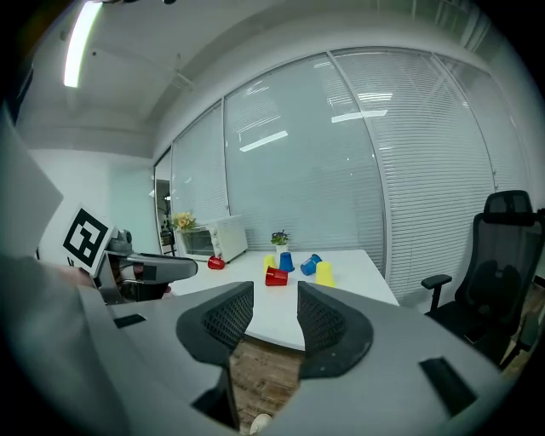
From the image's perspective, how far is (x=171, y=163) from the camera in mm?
1493

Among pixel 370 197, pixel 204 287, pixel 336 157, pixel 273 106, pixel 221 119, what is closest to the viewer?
pixel 204 287

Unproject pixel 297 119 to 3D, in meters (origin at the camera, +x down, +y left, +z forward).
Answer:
(-0.677, -0.170, 0.758)

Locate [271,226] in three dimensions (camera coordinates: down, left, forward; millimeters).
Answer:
(63, 13, 901)

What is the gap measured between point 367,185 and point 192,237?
3.718ft

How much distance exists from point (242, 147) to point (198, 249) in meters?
0.843

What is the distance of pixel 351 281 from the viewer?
1.226 ft

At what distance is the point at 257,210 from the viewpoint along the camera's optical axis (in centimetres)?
93.8

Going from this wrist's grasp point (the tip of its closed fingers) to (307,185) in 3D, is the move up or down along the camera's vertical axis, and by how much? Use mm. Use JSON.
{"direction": "up", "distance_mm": 253}

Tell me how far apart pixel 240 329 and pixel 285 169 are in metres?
0.859

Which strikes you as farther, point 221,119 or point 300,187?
point 221,119

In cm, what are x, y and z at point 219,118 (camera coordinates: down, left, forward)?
(-101.1, 55.2, 107.3)

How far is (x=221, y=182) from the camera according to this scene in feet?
3.508

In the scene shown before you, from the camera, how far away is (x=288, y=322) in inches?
10.14

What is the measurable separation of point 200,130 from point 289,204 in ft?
4.508

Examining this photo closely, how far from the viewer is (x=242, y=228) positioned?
87.8cm

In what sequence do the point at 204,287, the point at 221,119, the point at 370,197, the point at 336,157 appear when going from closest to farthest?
the point at 204,287
the point at 370,197
the point at 336,157
the point at 221,119

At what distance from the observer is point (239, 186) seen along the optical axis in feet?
3.252

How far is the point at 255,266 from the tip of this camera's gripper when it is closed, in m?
0.586

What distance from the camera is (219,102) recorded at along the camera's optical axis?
1.064 metres

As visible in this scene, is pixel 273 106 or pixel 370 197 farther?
pixel 273 106

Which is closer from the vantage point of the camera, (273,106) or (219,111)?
(273,106)

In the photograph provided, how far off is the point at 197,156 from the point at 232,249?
1156mm

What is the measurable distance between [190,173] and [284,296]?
60.98 inches

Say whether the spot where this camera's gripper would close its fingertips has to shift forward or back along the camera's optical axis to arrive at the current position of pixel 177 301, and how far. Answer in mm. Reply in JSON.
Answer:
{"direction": "back", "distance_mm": 48}

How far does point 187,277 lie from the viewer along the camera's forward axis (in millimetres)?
148

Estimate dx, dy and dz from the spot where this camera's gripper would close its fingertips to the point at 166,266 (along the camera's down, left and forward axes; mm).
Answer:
(10, 129, 24)
